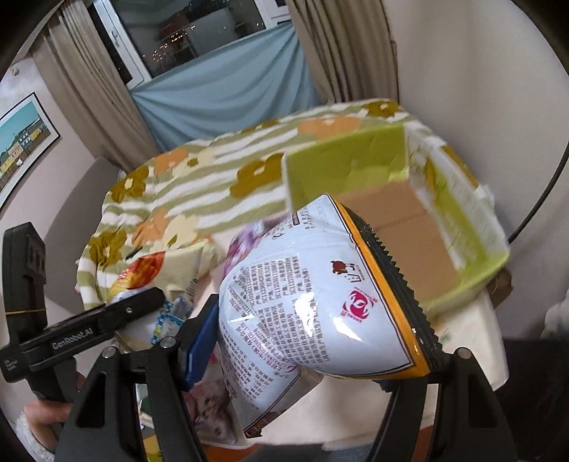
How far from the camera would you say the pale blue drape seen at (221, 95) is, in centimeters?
roughly 120.6 centimeters
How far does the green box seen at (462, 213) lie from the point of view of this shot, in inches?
roughly 9.1 inches
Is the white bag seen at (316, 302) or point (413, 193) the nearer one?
the white bag seen at (316, 302)
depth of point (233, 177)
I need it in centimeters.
roughly 91.0 centimeters
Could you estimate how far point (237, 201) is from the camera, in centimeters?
roughly 80.8 centimeters
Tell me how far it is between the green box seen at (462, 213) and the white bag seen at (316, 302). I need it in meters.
roughly 0.293 meters
